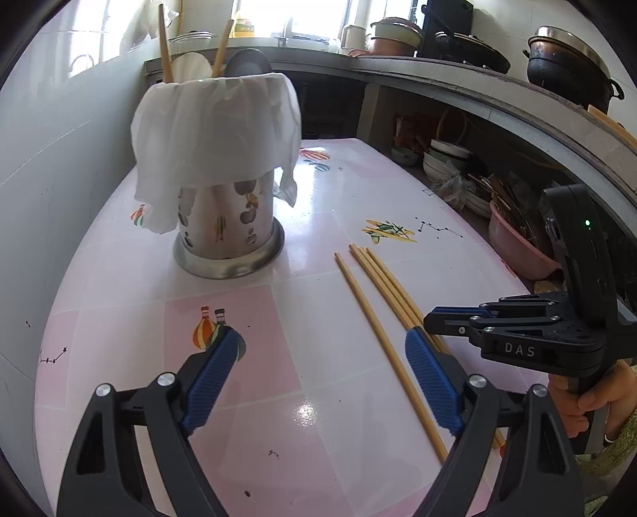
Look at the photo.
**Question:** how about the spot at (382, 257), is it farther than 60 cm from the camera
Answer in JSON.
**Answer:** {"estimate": false}

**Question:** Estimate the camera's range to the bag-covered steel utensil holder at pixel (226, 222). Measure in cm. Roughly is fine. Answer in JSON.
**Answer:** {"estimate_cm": 18}

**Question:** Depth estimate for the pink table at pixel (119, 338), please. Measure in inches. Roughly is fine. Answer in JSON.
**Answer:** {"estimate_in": 6}

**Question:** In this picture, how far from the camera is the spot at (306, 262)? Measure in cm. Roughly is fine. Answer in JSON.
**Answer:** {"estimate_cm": 24}

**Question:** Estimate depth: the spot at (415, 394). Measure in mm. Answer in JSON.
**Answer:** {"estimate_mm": 152}

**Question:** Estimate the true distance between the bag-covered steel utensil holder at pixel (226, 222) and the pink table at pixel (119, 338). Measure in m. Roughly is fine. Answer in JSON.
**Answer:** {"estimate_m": 0.14}

